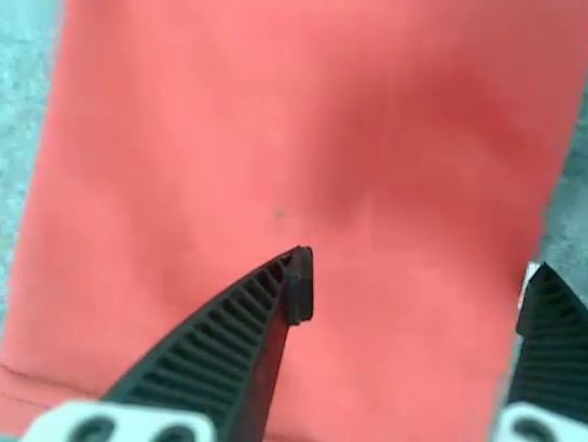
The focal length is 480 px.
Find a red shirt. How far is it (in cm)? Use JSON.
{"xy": [316, 118], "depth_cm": 14.6}
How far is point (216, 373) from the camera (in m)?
0.086
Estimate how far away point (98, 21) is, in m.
0.165
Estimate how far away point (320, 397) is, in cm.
15.6
